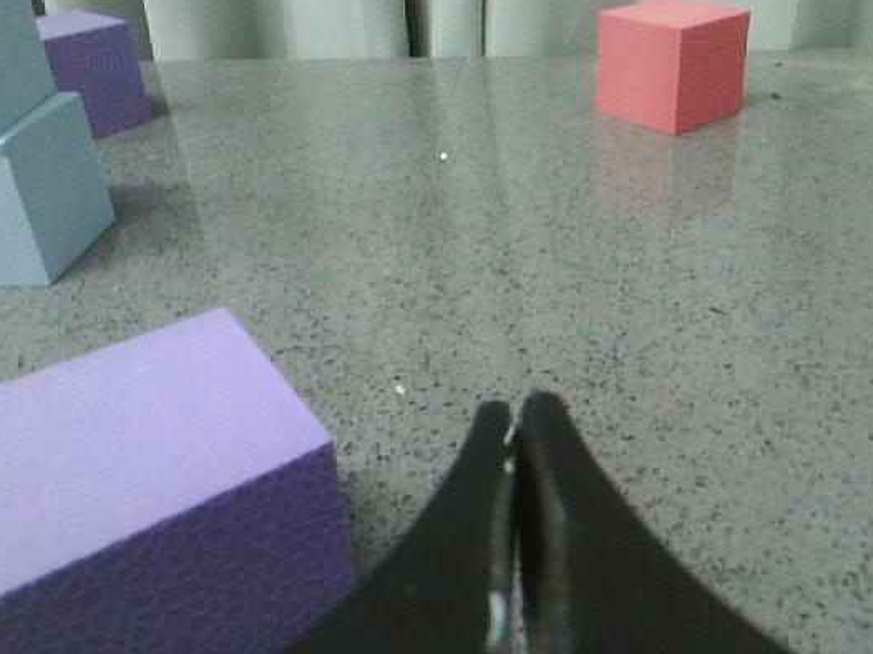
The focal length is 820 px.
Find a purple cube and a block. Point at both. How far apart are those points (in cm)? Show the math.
Purple cube: pixel (88, 47), depth: about 46.4 cm
Block: pixel (668, 52), depth: about 44.4 cm
Gap across the image: about 32.3 cm
Depth gap = 46.4 - 44.4 = 2.0 cm
Straight-line distance = sqrt(gap across the image^2 + depth gap^2) = sqrt(32.3^2 + 2.0^2) = 32.4 cm
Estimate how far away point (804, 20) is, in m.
0.605
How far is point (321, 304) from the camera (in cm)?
30.9
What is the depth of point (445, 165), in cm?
42.9
